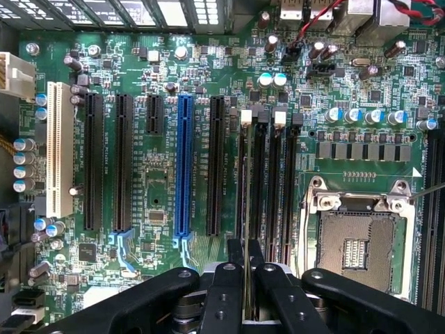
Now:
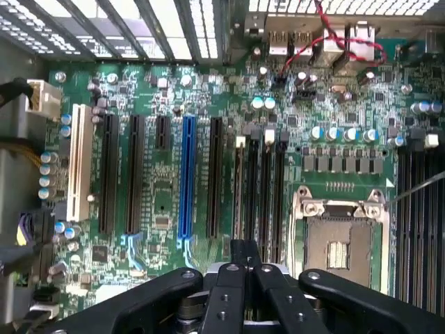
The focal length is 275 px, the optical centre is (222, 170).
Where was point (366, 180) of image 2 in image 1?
[389, 169]
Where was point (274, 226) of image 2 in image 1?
[283, 222]
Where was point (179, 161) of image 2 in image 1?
[174, 147]
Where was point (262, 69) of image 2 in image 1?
[271, 38]
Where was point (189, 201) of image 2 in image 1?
[186, 194]
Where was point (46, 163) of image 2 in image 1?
[21, 151]
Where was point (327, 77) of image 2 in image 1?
[347, 48]
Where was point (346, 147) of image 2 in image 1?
[368, 131]
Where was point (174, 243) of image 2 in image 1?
[170, 241]
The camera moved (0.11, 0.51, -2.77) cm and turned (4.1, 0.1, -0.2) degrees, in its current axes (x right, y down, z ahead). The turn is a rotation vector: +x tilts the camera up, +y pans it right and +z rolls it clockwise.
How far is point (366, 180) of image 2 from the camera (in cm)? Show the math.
Match in image 1: (389, 169)
Lens distortion: small
With the camera's turn undone = (389, 169) rotated by (-4.1, -0.1, 0.2) degrees = (389, 189)
Parallax in x = 389 - 366 = 23 px
Pixels from centre = 389 - 222 = 167 px
Depth = (focal length × move right - pixels from centre × move ahead) / parallax = (275 × 0.11 - 167 × (-2.77)) / 23 = (30.25 - (-462.59)) / 23 = 492.84 / 23 = 21.4 cm
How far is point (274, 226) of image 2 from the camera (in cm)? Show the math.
Match in image 1: (283, 222)
Lens distortion: small
With the camera's turn undone = (283, 222) rotated by (-4.1, -0.1, 0.2) degrees = (283, 243)
Parallax in y = 243 - 226 = 17 px
Pixels from centre = 243 - 170 = 73 px
Depth = (focal length × move down - pixels from centre × move ahead) / parallax = (275 × 0.51 - 73 × (-2.77)) / 17 = (140.25 - (-202.21)) / 17 = 342.46 / 17 = 20.1 cm
